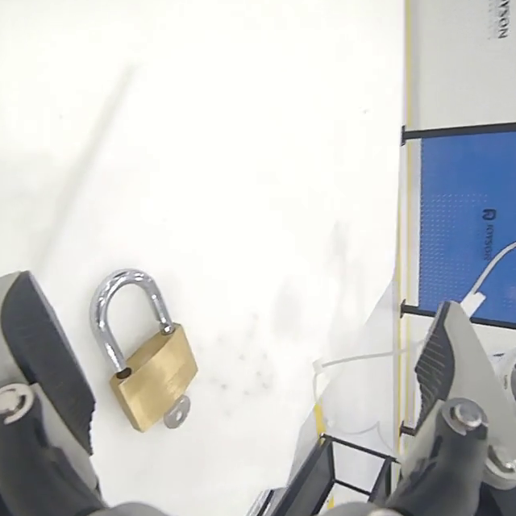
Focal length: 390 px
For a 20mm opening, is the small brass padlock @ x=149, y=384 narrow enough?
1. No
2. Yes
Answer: 1
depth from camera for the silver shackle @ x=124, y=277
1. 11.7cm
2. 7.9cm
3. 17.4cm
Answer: 3
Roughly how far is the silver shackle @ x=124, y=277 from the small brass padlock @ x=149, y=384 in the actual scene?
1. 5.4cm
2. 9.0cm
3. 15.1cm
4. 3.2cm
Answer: 1
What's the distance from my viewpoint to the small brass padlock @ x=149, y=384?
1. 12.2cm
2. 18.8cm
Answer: 2
